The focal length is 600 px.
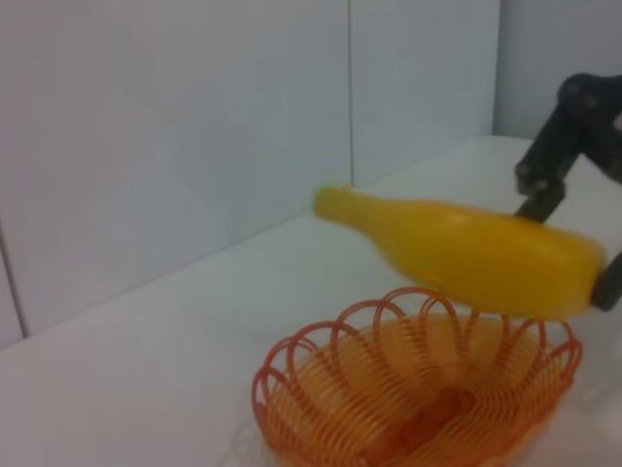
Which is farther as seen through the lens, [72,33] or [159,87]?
[159,87]

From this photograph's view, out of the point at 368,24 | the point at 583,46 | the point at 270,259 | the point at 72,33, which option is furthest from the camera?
the point at 583,46

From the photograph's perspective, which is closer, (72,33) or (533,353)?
(533,353)

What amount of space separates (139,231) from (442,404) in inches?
10.55

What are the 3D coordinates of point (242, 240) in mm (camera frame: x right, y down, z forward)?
(-64, 7, 568)

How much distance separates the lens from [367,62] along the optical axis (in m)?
0.656

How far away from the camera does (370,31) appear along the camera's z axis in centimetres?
64.9

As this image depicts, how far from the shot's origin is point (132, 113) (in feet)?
1.462

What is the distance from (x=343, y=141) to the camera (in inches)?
25.77

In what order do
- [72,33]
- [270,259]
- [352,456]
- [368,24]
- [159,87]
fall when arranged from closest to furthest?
1. [352,456]
2. [72,33]
3. [159,87]
4. [270,259]
5. [368,24]

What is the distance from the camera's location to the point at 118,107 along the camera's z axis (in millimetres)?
436

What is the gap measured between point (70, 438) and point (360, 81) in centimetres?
46.3

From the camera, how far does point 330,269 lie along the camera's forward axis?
1.664 ft

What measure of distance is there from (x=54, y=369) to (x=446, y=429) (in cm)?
24.6

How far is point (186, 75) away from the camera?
1.557 feet

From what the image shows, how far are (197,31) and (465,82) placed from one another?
0.475 metres

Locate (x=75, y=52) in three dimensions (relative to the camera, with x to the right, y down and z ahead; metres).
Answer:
(-0.155, -0.119, 0.402)

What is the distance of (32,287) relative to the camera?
0.417 metres

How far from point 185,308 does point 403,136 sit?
0.398 metres

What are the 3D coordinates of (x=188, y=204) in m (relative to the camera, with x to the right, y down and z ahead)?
(-0.102, -0.024, 0.505)

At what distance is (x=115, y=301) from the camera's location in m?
0.473

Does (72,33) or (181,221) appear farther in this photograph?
(181,221)

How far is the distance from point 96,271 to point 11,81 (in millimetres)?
146
